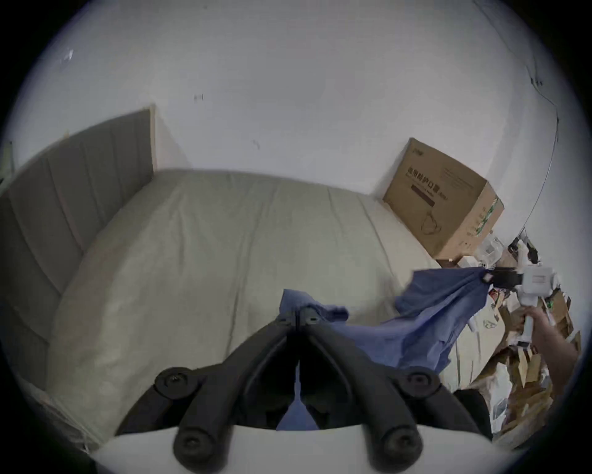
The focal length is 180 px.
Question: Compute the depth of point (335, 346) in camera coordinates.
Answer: 6.9 centimeters

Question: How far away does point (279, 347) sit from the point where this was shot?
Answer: 7.4 centimeters

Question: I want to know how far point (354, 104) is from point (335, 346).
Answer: 104.1 centimeters

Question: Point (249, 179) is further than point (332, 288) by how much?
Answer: 38.0 centimeters

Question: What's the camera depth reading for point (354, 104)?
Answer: 72.2 centimeters

